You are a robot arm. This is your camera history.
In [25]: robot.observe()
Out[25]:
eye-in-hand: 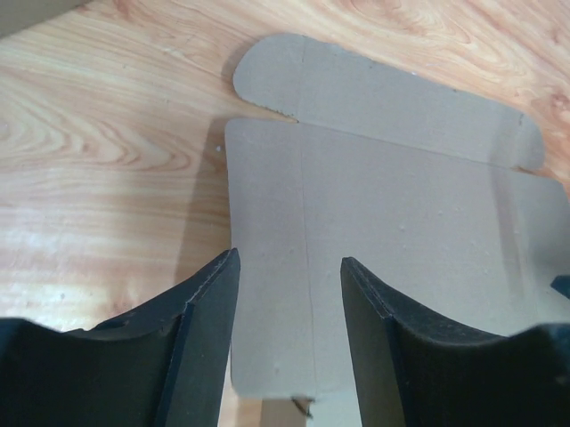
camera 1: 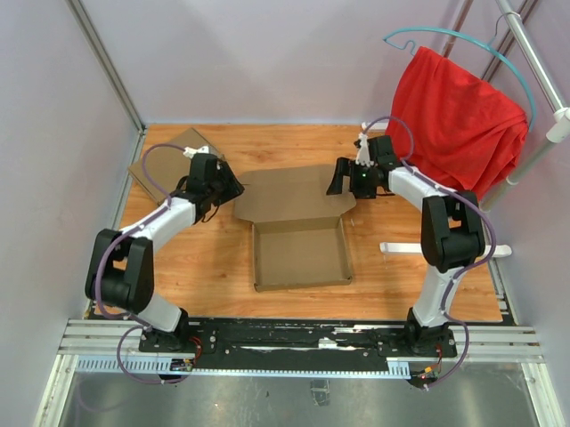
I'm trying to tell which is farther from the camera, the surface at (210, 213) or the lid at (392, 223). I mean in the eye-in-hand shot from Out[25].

lid at (392, 223)

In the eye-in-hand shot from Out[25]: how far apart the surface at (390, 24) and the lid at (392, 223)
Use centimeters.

16.0

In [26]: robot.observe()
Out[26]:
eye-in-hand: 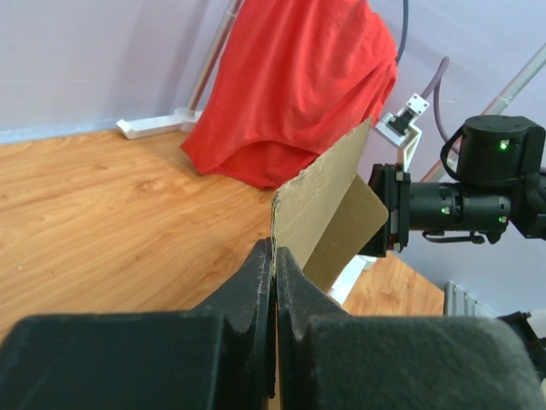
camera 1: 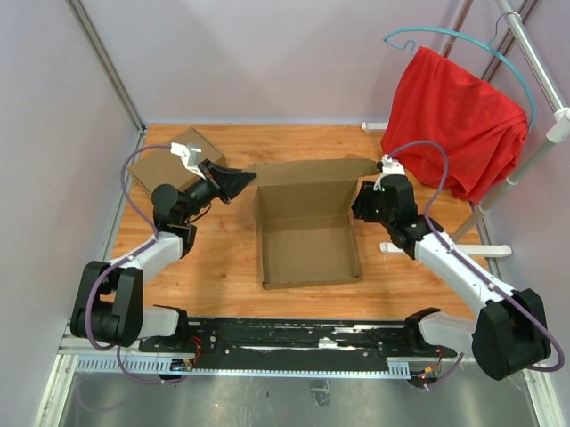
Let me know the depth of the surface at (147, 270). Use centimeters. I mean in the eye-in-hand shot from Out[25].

21.0

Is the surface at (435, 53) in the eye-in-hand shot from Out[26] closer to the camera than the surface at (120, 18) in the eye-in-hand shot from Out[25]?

no

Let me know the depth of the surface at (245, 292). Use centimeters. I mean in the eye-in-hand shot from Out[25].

19.5

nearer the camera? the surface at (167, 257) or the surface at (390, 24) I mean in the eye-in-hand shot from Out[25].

surface at (167, 257)

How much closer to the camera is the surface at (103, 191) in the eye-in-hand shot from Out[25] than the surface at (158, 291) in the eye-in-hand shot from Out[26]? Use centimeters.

24.1

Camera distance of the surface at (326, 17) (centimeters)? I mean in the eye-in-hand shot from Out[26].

55.5

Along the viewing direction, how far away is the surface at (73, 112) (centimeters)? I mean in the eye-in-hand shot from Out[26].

59.2

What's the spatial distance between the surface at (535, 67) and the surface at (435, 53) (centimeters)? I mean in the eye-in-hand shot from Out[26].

24.2

